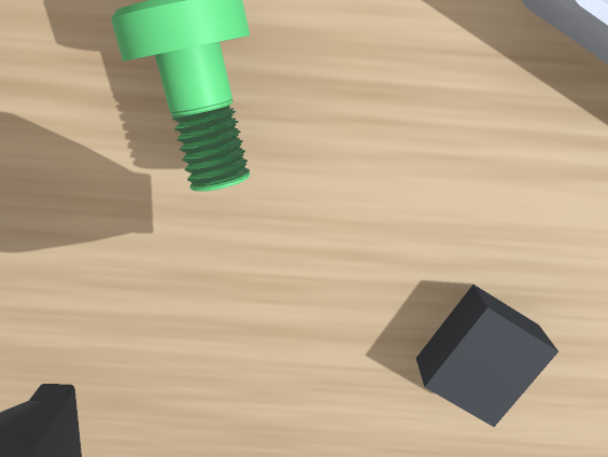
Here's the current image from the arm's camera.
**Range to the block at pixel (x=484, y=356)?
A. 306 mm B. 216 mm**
B

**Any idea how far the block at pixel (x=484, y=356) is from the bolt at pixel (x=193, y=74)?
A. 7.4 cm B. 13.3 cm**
B

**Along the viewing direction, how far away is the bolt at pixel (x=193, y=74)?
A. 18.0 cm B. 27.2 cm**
A

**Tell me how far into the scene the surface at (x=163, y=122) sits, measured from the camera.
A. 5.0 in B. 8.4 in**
B

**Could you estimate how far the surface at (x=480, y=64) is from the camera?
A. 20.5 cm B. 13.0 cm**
A

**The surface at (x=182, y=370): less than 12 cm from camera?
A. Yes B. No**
B

